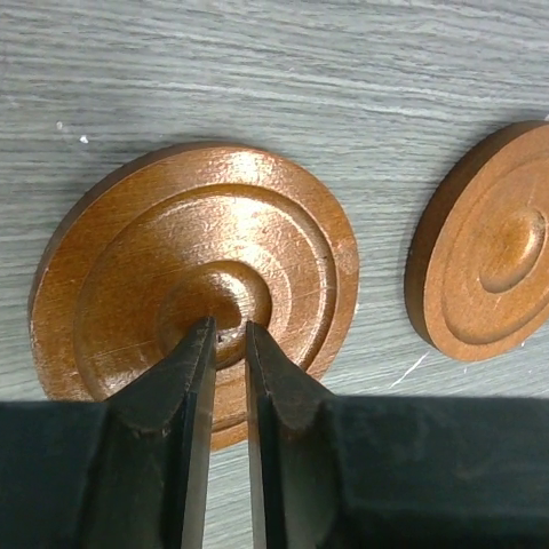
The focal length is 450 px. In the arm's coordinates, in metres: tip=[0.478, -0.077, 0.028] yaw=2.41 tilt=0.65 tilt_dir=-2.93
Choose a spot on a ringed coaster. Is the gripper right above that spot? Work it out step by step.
Ringed coaster: pixel (203, 229)
Where the gripper would land: (228, 327)
Error right in the image ~ -0.009 m
Error up in the image ~ 0.035 m
Image right, in the arm's axes = (cos(yaw), sin(yaw)) = (cos(2.41), sin(2.41)) = (-0.744, 0.668)
Image up, in the arm's axes = (-sin(yaw), cos(yaw)) = (-0.668, -0.744)
Move = error right * image right + error up * image up = -0.009 * (-0.744, 0.668) + 0.035 * (-0.668, -0.744) = (-0.017, -0.032) m
New position = tip + move = (0.478, -0.077) + (-0.017, -0.032) = (0.461, -0.109) m
Length of the move = sqrt((-0.017)**2 + (-0.032)**2) = 0.036 m
Lined up (within 0.02 m)? 0.036 >= 0.02, so no
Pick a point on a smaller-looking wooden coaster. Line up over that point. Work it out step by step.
Smaller-looking wooden coaster: pixel (504, 239)
Where the gripper would land: (228, 327)
Error right in the image ~ 0.130 m
Error up in the image ~ 0.016 m
Image right, in the arm's axes = (cos(yaw), sin(yaw)) = (cos(2.41), sin(2.41)) = (-0.744, 0.668)
Image up, in the arm's axes = (-sin(yaw), cos(yaw)) = (-0.668, -0.744)
Move = error right * image right + error up * image up = 0.130 * (-0.744, 0.668) + 0.016 * (-0.668, -0.744) = (-0.107, 0.075) m
New position = tip + move = (0.478, -0.077) + (-0.107, 0.075) = (0.371, -0.002) m
Length of the move = sqrt((-0.107)**2 + 0.075**2) = 0.131 m
Lined up before moving (within 0.02 m)? 0.131 >= 0.02, so no
